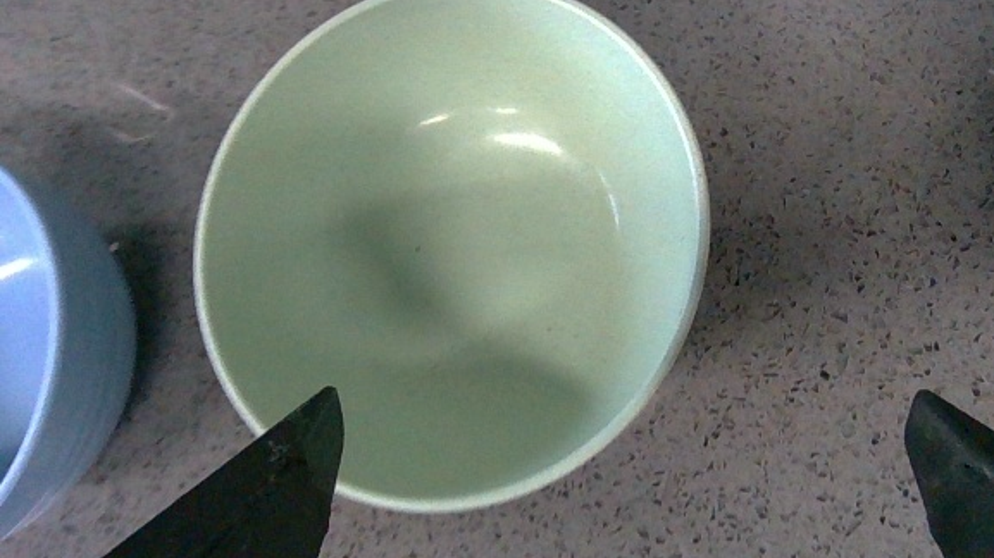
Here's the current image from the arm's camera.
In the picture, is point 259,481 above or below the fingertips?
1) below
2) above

1

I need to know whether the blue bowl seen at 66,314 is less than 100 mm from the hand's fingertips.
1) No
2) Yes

1

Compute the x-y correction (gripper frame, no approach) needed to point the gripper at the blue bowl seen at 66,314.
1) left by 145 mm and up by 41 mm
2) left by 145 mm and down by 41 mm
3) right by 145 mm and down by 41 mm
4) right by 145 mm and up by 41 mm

2

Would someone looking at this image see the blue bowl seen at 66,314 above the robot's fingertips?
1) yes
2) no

1

